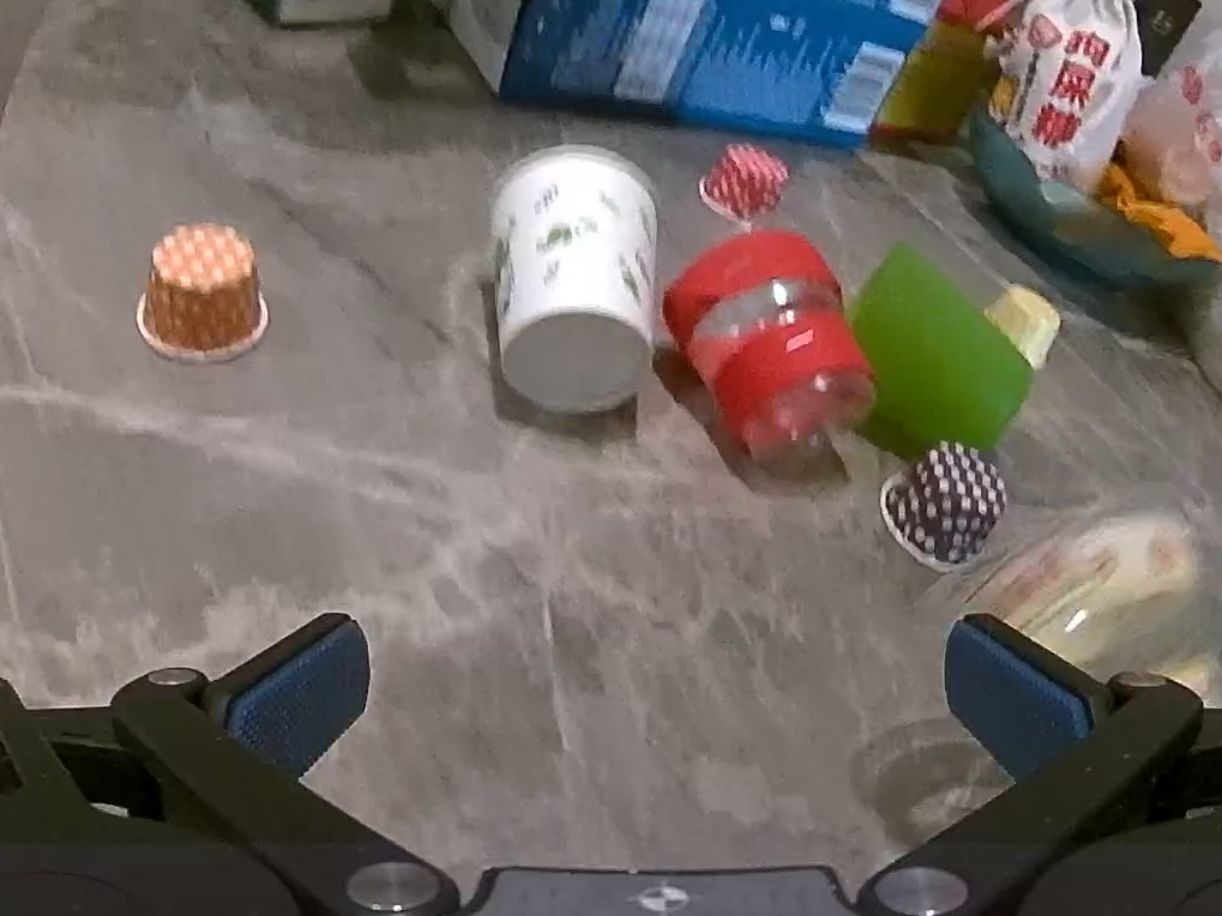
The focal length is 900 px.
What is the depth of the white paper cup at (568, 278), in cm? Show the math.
Actual span ≈ 5.6 cm
Edges: (495, 278), (654, 278)
Span in the image = 654 − 495 = 159 px
Depth = focal length × actual span / span in the image = 900 × 5.6 / 159 = 31.7 cm
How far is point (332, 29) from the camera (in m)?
0.521
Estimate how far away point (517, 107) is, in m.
0.515
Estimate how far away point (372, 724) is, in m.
0.214
